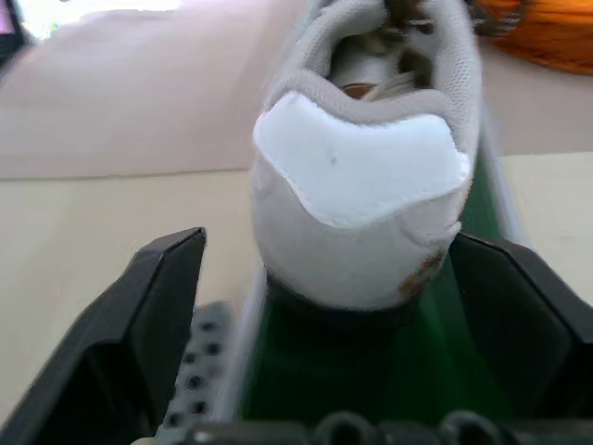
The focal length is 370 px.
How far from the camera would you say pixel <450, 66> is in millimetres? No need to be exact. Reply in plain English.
Looks like 85 millimetres.
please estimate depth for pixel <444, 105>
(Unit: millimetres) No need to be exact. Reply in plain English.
Roughly 74 millimetres.
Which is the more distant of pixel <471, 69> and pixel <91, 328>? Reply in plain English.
Pixel <471, 69>, it's more distant.
